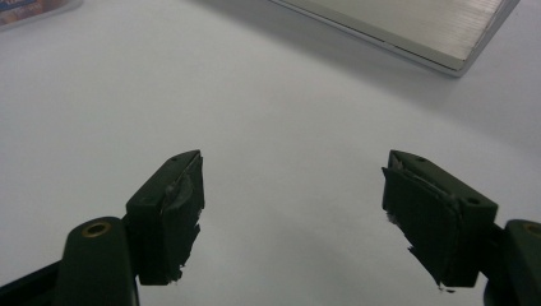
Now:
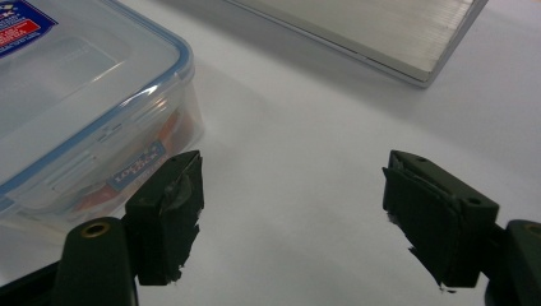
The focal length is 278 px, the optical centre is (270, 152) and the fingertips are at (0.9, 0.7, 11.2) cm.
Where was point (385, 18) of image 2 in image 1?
[415, 4]
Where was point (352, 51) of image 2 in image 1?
[379, 40]
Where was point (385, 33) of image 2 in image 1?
[415, 20]
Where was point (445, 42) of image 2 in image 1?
[482, 27]
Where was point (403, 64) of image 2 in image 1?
[434, 52]
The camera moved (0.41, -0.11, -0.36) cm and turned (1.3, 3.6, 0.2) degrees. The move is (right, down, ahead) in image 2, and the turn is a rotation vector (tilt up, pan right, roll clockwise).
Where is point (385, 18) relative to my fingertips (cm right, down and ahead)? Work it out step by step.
Same point in image 1: (415, 4)
Lens distortion: small
Corrected for the turn = (415, 4) rotated by (-1.3, -3.6, -0.2) degrees = (391, 16)
Disparity in x = 391 - 385 = 6 px, too small to triangulate
Estimated depth ~ 25.4 cm
Right of the camera ~ 10.7 cm
Down from the camera ~ -12.4 cm
From the fingertips = (right, down, depth) - fingertips = (10.7, -12.4, 25.4) - (0.9, 0.7, 11.2) = (9.8, -13.1, 14.2) cm
Between the fingers? no
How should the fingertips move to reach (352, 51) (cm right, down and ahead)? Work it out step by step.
Same point in image 1: (379, 40)
Lens distortion: small
Corrected for the turn = (379, 40) rotated by (-1.3, -3.6, -0.2) degrees = (358, 49)
Disparity in x = 358 - 352 = 6 px, too small to triangulate
Estimated depth ~ 23.9 cm
Right of the camera = (x - centre x) * depth / focal length = (352 - 270) * 23.9 / 278 = 7.0 cm
Down from the camera = (y - centre y) * depth / focal length = (51 - 152) * 23.9 / 278 = -8.7 cm
From the fingertips = (right, down, depth) - fingertips = (7.0, -8.7, 23.9) - (0.9, 0.7, 11.2) = (6.1, -9.4, 12.7) cm
Between the fingers? no
